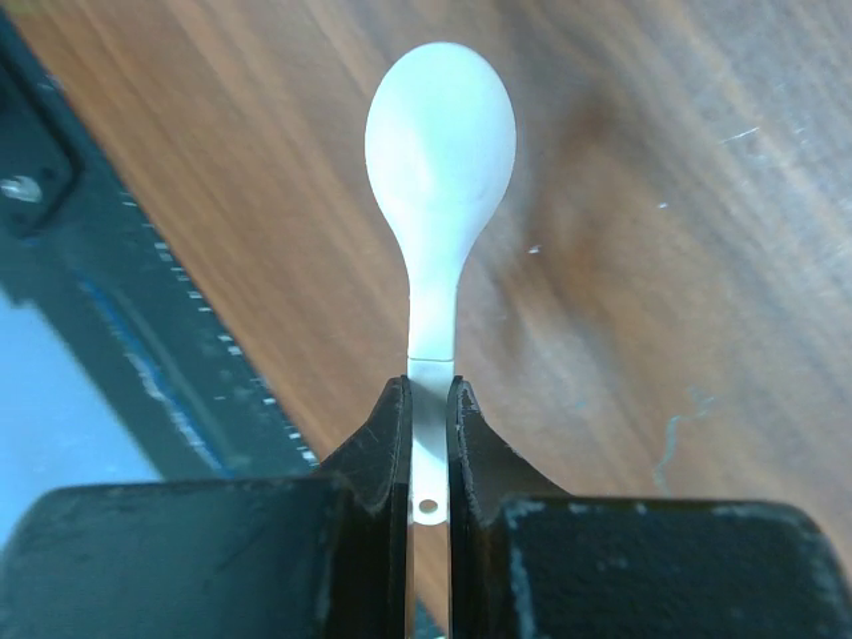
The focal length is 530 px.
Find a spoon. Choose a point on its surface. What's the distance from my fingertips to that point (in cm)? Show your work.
Where the fingertips would meet: at (431, 390), depth ~ 14.9 cm
Spoon: at (439, 140), depth ~ 11.0 cm
Forward = object depth - fingertip depth = 11.0 - 14.9 = -3.9 cm
Right of the fingertips ~ 0.2 cm
Down from the fingertips ~ -5.7 cm
Distance = sqrt(forward**2 + right**2 + down**2) = sqrt((-3.9)**2 + 0.2**2 + (-5.7)**2) = 6.9 cm
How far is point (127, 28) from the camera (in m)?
0.23
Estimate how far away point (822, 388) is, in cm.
17.9
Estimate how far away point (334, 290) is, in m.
0.24
